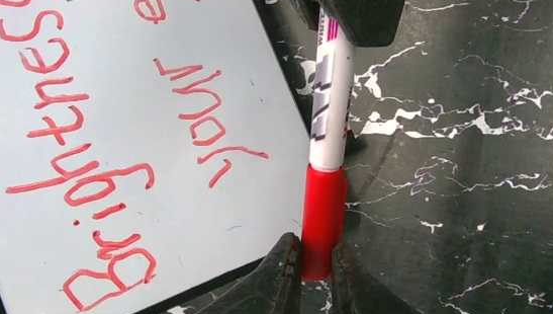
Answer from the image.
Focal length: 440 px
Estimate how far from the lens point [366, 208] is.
The depth is 332 mm.

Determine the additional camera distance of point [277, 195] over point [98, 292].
62 mm.

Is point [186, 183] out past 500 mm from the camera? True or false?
false

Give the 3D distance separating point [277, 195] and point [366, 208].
Around 81 mm.

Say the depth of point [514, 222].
Roughly 288 mm.

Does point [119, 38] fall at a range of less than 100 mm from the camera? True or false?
false

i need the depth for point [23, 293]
Close to 218 mm.

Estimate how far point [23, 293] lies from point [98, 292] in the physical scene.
About 33 mm apart.

